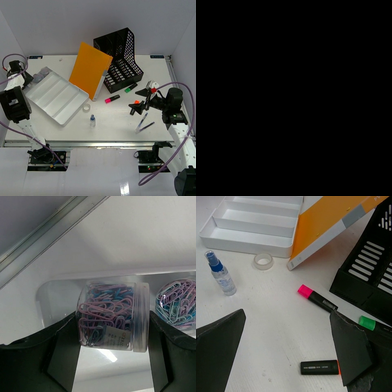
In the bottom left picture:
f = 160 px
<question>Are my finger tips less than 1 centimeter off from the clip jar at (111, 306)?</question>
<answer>No.</answer>
